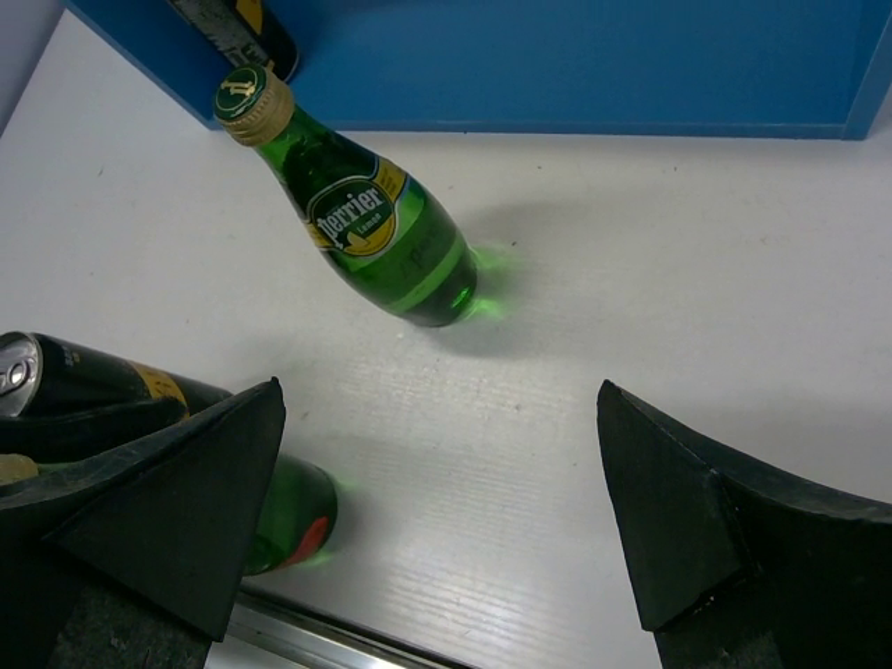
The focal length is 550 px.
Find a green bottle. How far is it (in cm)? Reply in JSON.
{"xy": [298, 514], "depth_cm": 31.0}
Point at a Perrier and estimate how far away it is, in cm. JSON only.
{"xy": [382, 230], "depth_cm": 25.5}
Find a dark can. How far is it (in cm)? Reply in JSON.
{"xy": [50, 377], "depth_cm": 25.5}
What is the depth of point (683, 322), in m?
0.298
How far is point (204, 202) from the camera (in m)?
0.477
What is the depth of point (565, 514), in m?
0.288
